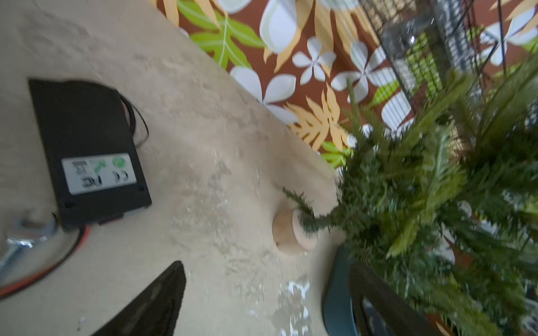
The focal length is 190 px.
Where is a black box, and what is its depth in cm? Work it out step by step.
Pixel: (87, 151)
Edges: (77, 80), (109, 222)
Size in the image = √((109 - 77)² + (222 - 80)²) = 146 px
Physical size ≈ 14.5 cm
Distance from the camera = focal length · physical size / size in the image = 190 · 14.5 / 146 = 18.9 cm
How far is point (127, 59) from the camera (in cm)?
27.8
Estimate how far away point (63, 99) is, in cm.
18.4
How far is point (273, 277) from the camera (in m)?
0.310
